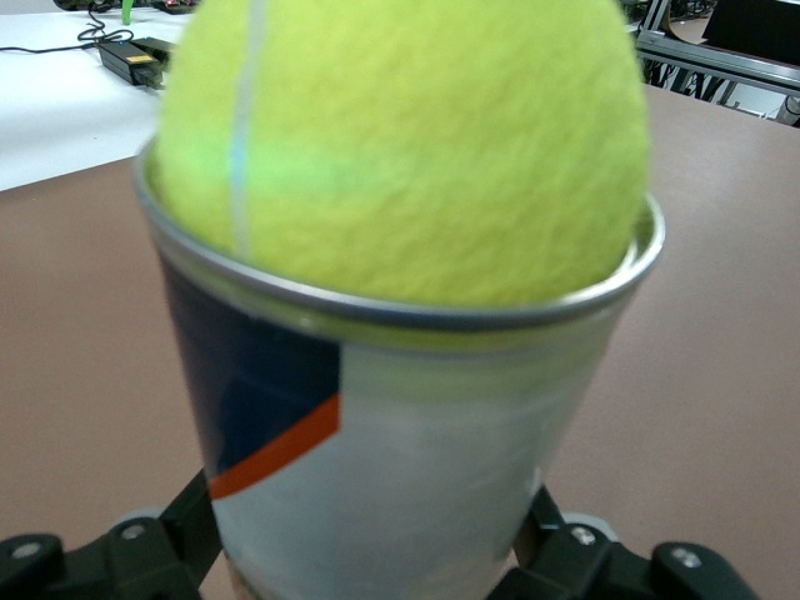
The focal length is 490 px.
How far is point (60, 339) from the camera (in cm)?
30.6
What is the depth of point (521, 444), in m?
0.086
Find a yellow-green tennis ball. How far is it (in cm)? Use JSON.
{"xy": [409, 150], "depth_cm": 6.2}
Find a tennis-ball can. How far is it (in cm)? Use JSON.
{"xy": [379, 436], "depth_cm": 7.5}
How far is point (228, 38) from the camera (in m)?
0.063
